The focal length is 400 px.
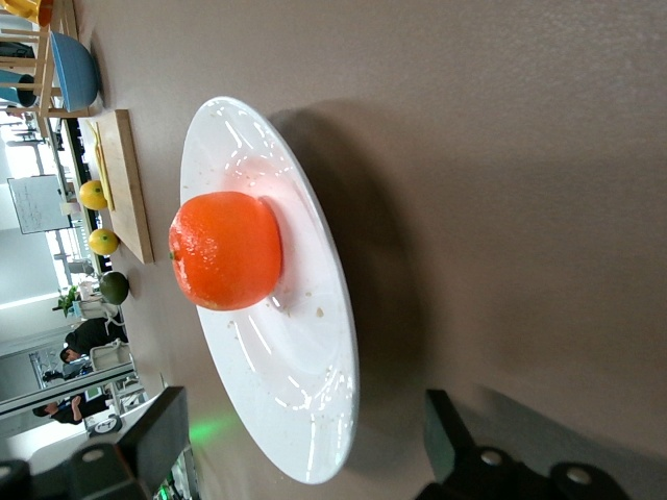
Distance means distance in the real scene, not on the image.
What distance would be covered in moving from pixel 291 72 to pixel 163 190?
34.1cm

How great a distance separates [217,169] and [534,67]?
20.1 cm

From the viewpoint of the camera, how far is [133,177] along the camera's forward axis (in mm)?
599

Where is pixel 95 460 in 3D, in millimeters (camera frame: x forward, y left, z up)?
(102, 62, -54)

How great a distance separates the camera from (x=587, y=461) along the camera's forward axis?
120 millimetres

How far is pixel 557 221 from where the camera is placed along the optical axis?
0.11m

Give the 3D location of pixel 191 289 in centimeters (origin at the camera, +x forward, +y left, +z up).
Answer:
(23.2, 8.3, -2.2)

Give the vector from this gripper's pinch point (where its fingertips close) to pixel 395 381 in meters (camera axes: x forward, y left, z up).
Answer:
(0.025, -0.039, -0.001)

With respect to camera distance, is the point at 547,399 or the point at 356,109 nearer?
the point at 547,399

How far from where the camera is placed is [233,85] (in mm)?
267

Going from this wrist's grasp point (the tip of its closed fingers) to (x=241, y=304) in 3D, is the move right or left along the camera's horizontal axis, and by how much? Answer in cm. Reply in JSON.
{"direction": "left", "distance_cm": 4.5}

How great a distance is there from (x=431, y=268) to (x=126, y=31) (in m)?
0.51

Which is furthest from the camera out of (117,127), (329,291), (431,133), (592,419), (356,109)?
(117,127)

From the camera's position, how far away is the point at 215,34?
0.901ft

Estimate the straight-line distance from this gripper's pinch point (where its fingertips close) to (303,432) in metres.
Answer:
0.08

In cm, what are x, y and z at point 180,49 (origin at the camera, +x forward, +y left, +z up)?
(33.8, 13.1, 17.1)

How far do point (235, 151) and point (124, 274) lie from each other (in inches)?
35.89

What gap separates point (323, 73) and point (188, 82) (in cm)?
20.5

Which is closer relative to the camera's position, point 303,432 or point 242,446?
point 303,432

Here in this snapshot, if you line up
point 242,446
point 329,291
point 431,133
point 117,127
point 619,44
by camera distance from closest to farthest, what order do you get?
point 619,44 < point 431,133 < point 329,291 < point 242,446 < point 117,127

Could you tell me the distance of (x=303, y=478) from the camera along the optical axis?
21.0 centimetres

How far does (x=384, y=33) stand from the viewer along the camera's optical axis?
151 mm

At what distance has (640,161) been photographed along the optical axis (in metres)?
0.10

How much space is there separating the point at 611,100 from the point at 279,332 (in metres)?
0.22

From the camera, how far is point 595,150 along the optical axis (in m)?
0.10

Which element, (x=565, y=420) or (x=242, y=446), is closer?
(x=565, y=420)

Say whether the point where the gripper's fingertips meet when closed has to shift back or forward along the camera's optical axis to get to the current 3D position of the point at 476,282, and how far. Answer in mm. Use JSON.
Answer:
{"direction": "back", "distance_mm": 24}
